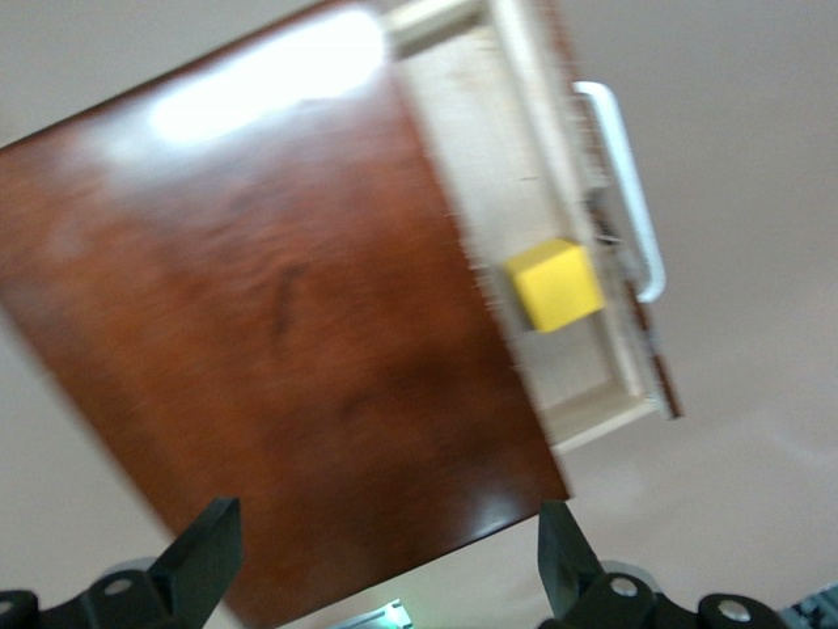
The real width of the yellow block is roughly 5.4 centimeters.
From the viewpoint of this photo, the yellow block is 35.5 centimeters away.
